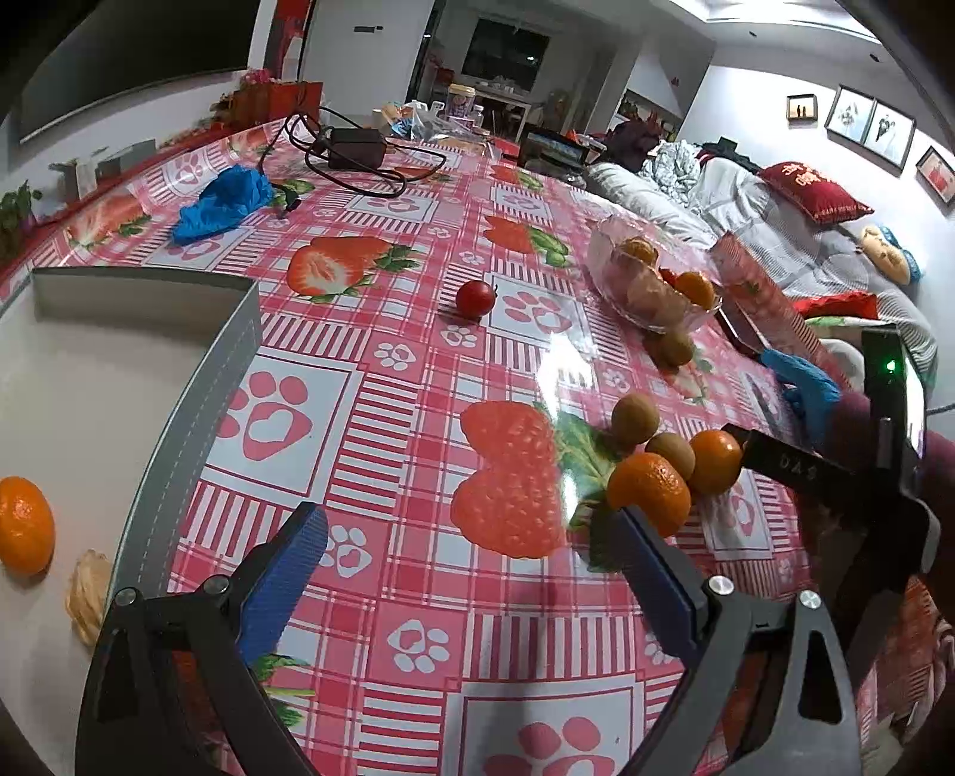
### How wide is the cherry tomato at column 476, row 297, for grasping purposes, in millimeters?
22 millimeters

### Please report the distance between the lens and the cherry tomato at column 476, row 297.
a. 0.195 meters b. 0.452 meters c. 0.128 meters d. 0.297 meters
a

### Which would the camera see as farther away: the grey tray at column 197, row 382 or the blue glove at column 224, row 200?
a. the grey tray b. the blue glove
b

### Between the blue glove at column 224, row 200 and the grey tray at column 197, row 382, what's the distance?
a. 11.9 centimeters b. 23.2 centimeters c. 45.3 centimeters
b

